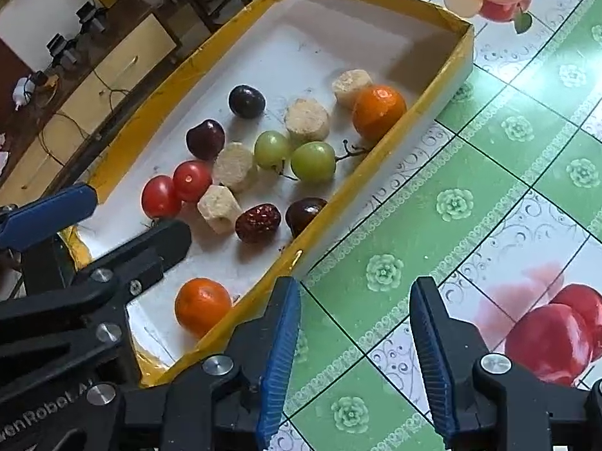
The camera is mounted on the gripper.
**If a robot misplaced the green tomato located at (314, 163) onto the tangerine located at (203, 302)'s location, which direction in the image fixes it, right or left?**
right

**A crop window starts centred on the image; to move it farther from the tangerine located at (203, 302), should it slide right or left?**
right

